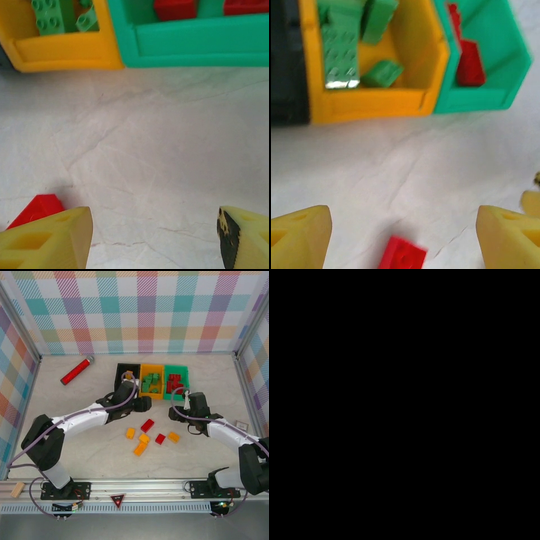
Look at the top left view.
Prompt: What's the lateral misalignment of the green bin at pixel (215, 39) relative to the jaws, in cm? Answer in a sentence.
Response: The side offset from the fingertips to the green bin at pixel (215, 39) works out to 3.7 cm to the right.

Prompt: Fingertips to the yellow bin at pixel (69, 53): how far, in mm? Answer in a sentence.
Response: The separation between the fingertips and the yellow bin at pixel (69, 53) measures 150 mm.

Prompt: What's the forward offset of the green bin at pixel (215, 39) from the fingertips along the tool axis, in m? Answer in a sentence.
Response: The gripper's remaining advance to be level with the green bin at pixel (215, 39) is 0.077 m.

